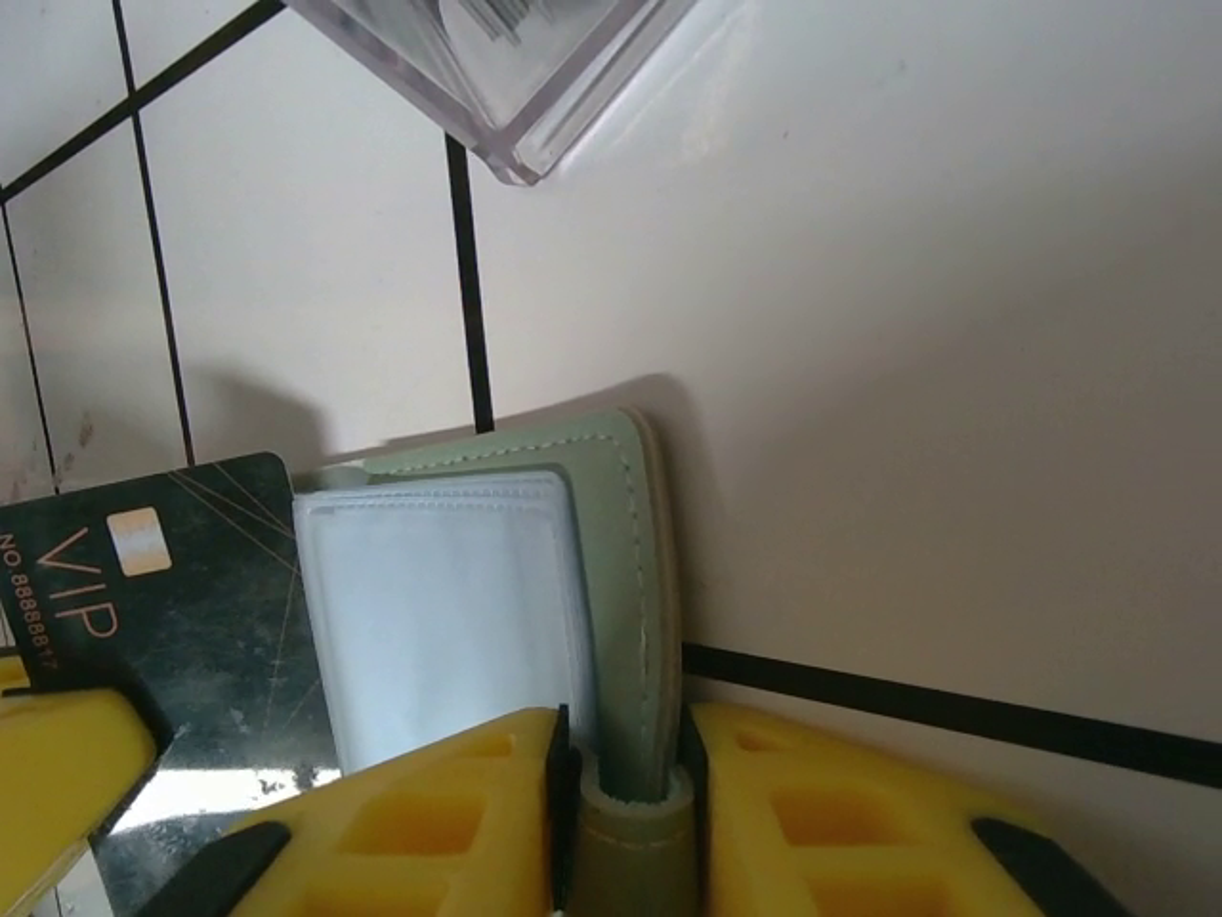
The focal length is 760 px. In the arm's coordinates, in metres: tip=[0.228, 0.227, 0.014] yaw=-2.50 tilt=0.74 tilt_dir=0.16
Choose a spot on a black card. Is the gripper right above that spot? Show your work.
Black card: pixel (155, 583)
Going straight down, the gripper lands at: (627, 745)
Error right in the picture ~ -0.093 m
Error up in the picture ~ 0.008 m
Picture right, in the arm's axes = (cos(yaw), sin(yaw)) = (cos(-2.50), sin(-2.50)) = (-0.801, -0.598)
Picture up, in the arm's axes = (-sin(yaw), cos(yaw)) = (0.598, -0.801)
Move = error right * picture right + error up * picture up = -0.093 * (-0.801, -0.598) + 0.008 * (0.598, -0.801) = (0.079, 0.049) m
Goal = tip + move = (0.228, 0.227) + (0.079, 0.049) = (0.307, 0.276) m
Distance to move = sqrt(0.079**2 + 0.049**2) = 0.093 m
Lined up (within 0.02 m)? 0.093 >= 0.02, so no
